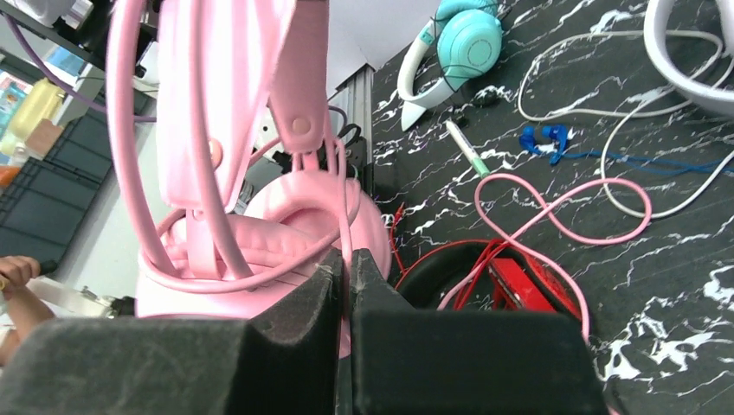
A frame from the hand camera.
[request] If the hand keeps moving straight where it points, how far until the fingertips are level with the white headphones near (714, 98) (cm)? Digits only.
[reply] 15.7
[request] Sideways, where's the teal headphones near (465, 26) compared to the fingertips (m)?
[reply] 0.138 to the right
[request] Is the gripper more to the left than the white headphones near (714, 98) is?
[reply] Yes.
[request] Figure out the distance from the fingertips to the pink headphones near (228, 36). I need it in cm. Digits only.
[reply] 9.4
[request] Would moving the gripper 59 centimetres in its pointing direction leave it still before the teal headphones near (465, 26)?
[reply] No.
